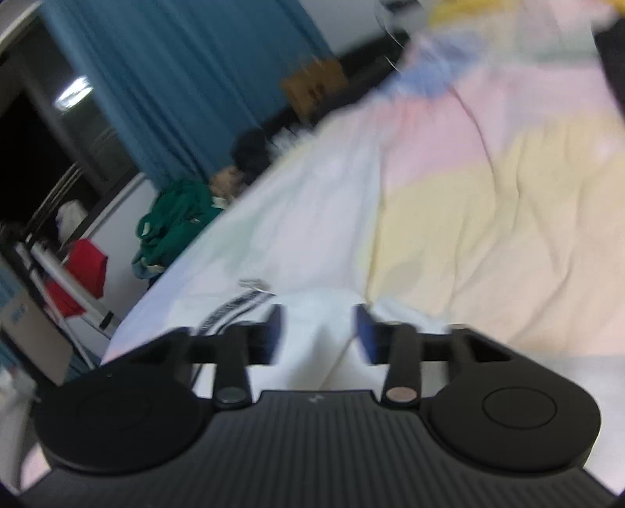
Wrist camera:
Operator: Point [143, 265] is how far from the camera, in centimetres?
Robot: about 122.9 centimetres
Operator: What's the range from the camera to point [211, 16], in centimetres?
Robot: about 113.9 centimetres
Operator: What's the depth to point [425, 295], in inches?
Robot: about 8.1 inches
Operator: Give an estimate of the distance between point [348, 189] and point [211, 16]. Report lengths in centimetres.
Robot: about 157.0 centimetres
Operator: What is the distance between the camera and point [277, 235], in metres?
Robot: about 0.358 metres
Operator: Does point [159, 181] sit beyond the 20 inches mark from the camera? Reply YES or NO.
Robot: YES
